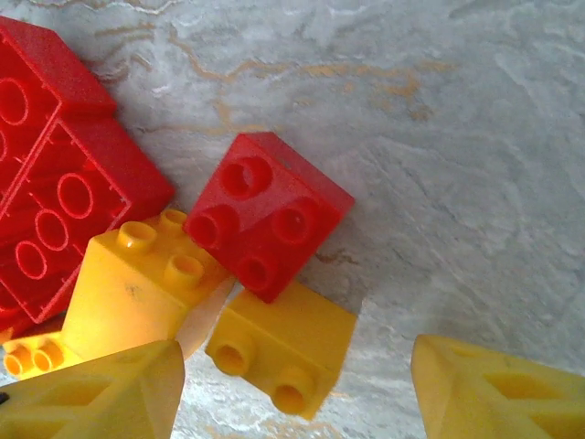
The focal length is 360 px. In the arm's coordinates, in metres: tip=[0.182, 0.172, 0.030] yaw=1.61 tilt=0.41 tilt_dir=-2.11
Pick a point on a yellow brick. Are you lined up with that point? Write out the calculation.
Yellow brick: at (283, 352)
Where the gripper would land: (297, 355)
Offset right in the picture ≈ 0.000 m
Offset up in the picture ≈ 0.008 m
Picture right, in the arm's axes = (cos(yaw), sin(yaw)) = (cos(1.61), sin(1.61)) = (-0.039, 0.999)
Picture up, in the arm's axes = (-sin(yaw), cos(yaw)) = (-0.999, -0.039)
Move = offset right × picture right + offset up × picture up = 0.000 × (-0.039, 0.999) + 0.008 × (-0.999, -0.039) = (-0.008, 0.000) m
Target = tip + move = (0.182, 0.172) + (-0.008, 0.000) = (0.174, 0.172) m
Length of the move = √((-0.008)² + 0.000²) = 0.008 m
Lined up (within 0.02 m)? 0.008 < 0.02, so yes
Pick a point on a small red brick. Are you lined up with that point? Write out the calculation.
Small red brick: at (270, 215)
Where the gripper would land: (297, 355)
Offset right in the picture ≈ -0.007 m
Offset up in the picture ≈ 0.038 m
Picture right, in the arm's axes = (cos(yaw), sin(yaw)) = (cos(1.61), sin(1.61)) = (-0.039, 0.999)
Picture up, in the arm's axes = (-sin(yaw), cos(yaw)) = (-0.999, -0.039)
Move = offset right × picture right + offset up × picture up = -0.007 × (-0.039, 0.999) + 0.038 × (-0.999, -0.039) = (-0.038, -0.008) m
Target = tip + move = (0.182, 0.172) + (-0.038, -0.008) = (0.144, 0.164) m
Length of the move = √((-0.038)² + (-0.008)²) = 0.039 m
Lined up (within 0.02 m)? 0.039 ≥ 0.02, so no
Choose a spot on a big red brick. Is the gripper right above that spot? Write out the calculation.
Big red brick: at (55, 210)
Where the gripper would land: (297, 355)
Offset right in the picture ≈ -0.073 m
Offset up in the picture ≈ 0.037 m
Picture right, in the arm's axes = (cos(yaw), sin(yaw)) = (cos(1.61), sin(1.61)) = (-0.039, 0.999)
Picture up, in the arm's axes = (-sin(yaw), cos(yaw)) = (-0.999, -0.039)
Move = offset right × picture right + offset up × picture up = -0.073 × (-0.039, 0.999) + 0.037 × (-0.999, -0.039) = (-0.034, -0.074) m
Target = tip + move = (0.182, 0.172) + (-0.034, -0.074) = (0.148, 0.098) m
Length of the move = √((-0.034)² + (-0.074)²) = 0.081 m
Lined up (within 0.02 m)? 0.081 ≥ 0.02, so no
